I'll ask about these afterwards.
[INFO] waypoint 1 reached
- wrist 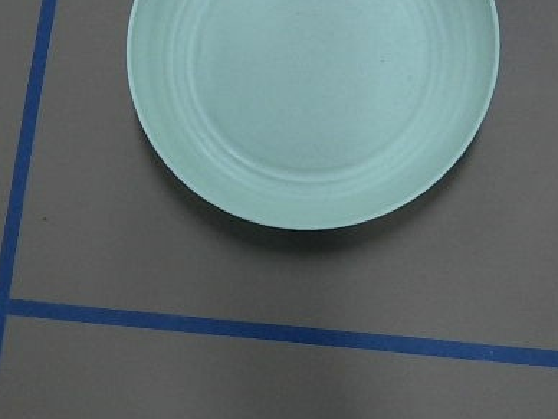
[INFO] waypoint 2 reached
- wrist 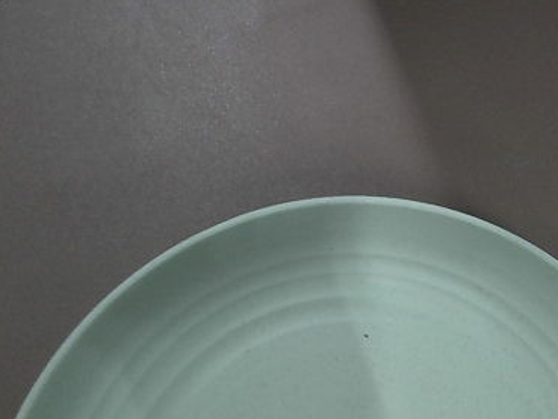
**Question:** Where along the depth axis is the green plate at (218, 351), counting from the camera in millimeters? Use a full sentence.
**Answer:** From the lens, the green plate at (218, 351) is about 244mm away.

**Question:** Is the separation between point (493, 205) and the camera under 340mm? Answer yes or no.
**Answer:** yes

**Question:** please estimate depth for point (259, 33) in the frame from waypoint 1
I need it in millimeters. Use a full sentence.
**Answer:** Point (259, 33) in the frame from waypoint 1 lies at roughly 435mm from the camera.

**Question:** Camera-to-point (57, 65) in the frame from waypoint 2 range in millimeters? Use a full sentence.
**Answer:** The scene depth at point (57, 65) in the frame from waypoint 2 is 271mm.

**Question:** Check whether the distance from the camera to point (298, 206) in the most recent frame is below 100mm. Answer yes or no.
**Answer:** no

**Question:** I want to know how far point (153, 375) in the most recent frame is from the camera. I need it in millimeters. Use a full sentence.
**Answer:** The camera is separated from point (153, 375) in the most recent frame by 239mm.

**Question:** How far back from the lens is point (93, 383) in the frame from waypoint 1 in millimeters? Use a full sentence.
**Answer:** The distance from the camera to point (93, 383) in the frame from waypoint 1 is 443mm.

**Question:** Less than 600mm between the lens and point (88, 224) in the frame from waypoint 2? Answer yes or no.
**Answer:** yes

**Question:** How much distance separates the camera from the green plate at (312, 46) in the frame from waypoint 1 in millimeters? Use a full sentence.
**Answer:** The estimated depth of the green plate at (312, 46) in the frame from waypoint 1 from the camera is 431mm.

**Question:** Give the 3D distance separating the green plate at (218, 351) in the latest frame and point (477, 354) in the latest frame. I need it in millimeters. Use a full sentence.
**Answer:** As the crow flies, the green plate at (218, 351) in the latest frame to point (477, 354) in the latest frame is 93mm.

